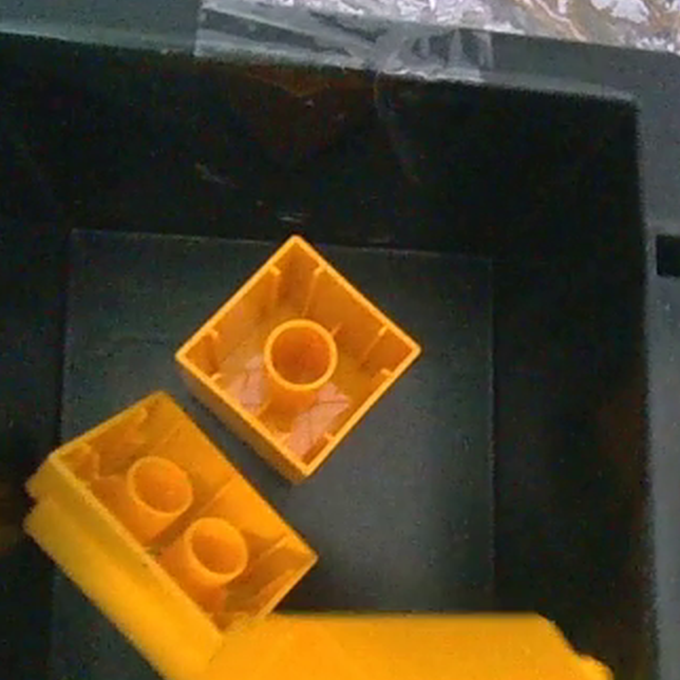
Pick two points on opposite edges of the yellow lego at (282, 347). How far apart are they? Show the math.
Actual size ≈ 3.2 cm
Endpoints: (231, 300), (360, 419)
Apparent size = √((360 − 231)² + (419 − 300)²) = 176 px
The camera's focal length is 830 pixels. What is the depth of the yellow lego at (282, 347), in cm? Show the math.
Distance from the camera = focal length × actual size / apparent size = 830 × 3.2 / 176 = 15.1 cm
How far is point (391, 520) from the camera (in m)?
0.192
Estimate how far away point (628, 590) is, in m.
0.130
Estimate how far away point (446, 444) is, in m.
0.196
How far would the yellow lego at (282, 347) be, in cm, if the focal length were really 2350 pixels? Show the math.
Distance from the camera = focal length × actual size / apparent size = 2350 × 3.2 / 176 = 42.7 cm
